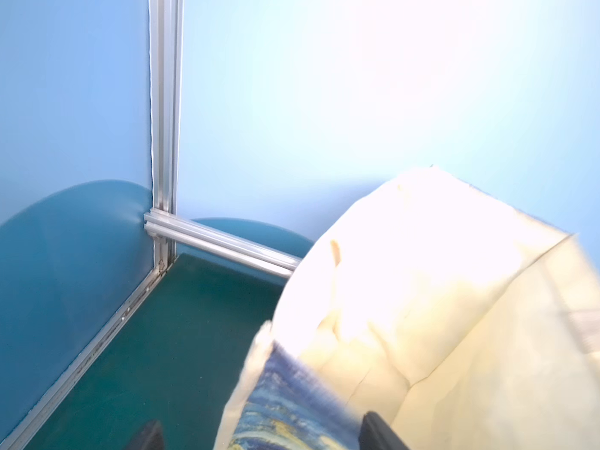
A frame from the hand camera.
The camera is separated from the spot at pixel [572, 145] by 430 mm.
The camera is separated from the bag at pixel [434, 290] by 387 mm.
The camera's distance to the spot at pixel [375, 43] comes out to 387 mm.
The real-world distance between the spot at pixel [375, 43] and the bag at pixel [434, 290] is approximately 299 mm.
